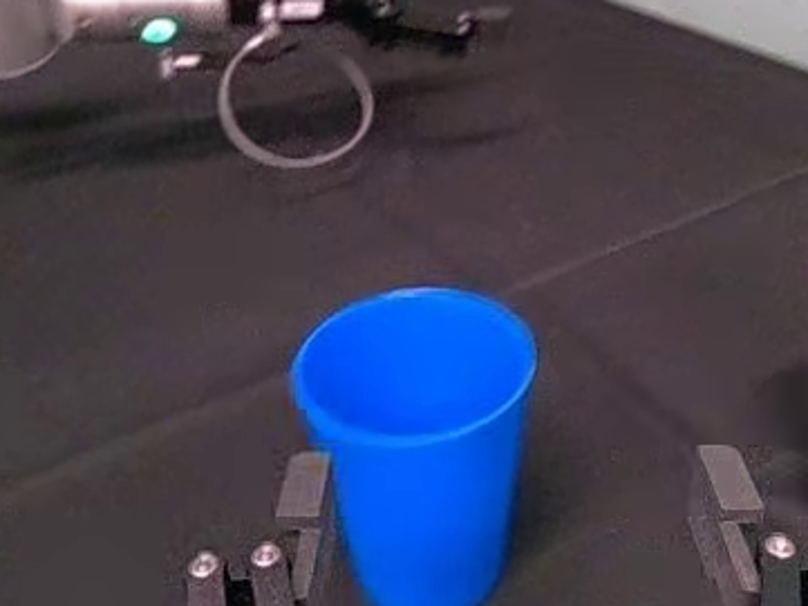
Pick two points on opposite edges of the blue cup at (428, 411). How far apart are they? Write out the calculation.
Real span ≈ 9.3 cm
Opposite edges: (388, 293), (491, 591)
Span in pixels = √((491 - 388)² + (591 - 293)²) = 315 px
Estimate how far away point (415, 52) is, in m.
0.689
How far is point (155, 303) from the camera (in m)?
0.403
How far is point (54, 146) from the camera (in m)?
0.558
